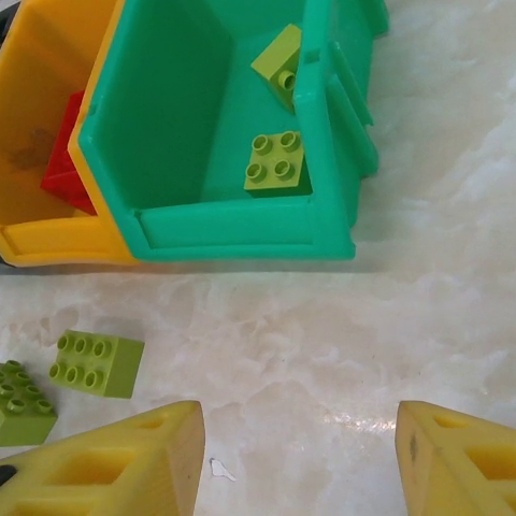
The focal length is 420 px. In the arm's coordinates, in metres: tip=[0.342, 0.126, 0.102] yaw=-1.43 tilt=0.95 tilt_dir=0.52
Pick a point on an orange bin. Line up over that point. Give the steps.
Orange bin: pixel (55, 47)
Where the gripper would land: (405, 430)
Gap right in the image ≈ -0.202 m
Gap up in the image ≈ 0.252 m
Image right, in the arm's axes = (cos(yaw), sin(yaw)) = (cos(-1.43), sin(-1.43)) = (0.140, -0.990)
Image up, in the arm's axes = (-sin(yaw), cos(yaw)) = (0.990, 0.140)
Move = gap right × image right + gap up × image up = -0.202 × (0.140, -0.990) + 0.252 × (0.990, 0.140) = (0.221, 0.235) m
Goal = tip + move = (0.342, 0.126) + (0.221, 0.235) = (0.563, 0.361) m
Length of the move = √(0.221² + 0.235²) = 0.323 m
Lined up before the move (within 0.02 m)? 0.323 ≥ 0.02, so no
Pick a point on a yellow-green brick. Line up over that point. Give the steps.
Yellow-green brick: pixel (10, 411)
Where the gripper would land: (405, 430)
Gap right in the image ≈ -0.215 m
Gap up in the image ≈ 0.013 m
Image right, in the arm's axes = (cos(yaw), sin(yaw)) = (cos(-1.43), sin(-1.43)) = (0.140, -0.990)
Image up, in the arm's axes = (-sin(yaw), cos(yaw)) = (0.990, 0.140)
Move = gap right × image right + gap up × image up = -0.215 × (0.140, -0.990) + 0.013 × (0.990, 0.140) = (-0.017, 0.215) m
Goal = tip + move = (0.342, 0.126) + (-0.017, 0.215) = (0.325, 0.341) m
Length of the move = √((-0.017)² + 0.215²) = 0.216 m
Lined up before the move (within 0.02 m)? 0.216 ≥ 0.02, so no
